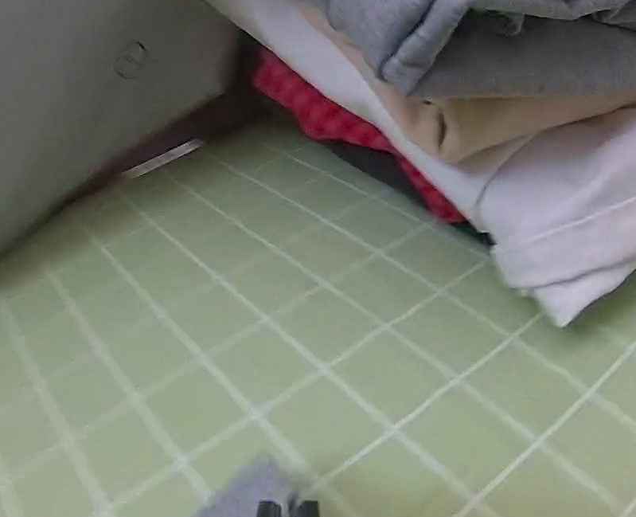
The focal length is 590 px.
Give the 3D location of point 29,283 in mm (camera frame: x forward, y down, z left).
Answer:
(345, 11, 183)

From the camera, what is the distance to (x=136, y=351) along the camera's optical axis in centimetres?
28.1

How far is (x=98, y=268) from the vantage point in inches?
13.63

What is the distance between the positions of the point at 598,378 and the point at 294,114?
24.2cm

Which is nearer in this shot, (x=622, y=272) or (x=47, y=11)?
(x=622, y=272)

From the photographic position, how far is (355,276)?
30.6cm

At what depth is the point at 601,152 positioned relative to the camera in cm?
25.2

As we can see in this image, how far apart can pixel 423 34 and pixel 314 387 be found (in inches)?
5.87

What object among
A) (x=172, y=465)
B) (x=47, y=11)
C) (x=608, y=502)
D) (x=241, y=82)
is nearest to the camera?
(x=608, y=502)

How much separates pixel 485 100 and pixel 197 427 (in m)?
0.181

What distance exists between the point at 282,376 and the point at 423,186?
12.8cm

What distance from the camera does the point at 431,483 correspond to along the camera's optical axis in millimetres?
203

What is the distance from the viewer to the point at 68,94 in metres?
0.338

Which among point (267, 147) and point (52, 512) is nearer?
point (52, 512)

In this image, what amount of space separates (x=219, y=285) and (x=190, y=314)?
0.024 metres

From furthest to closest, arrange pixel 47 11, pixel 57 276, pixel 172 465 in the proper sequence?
pixel 57 276 → pixel 47 11 → pixel 172 465

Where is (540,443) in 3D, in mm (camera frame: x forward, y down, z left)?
(210, 69, -87)

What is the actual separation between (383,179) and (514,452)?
20.5 cm

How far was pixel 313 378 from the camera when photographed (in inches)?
9.93

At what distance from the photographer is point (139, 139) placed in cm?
41.6

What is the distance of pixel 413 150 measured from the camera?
272 millimetres

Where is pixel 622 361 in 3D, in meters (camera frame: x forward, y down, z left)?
(0.237, 0.041, -0.137)
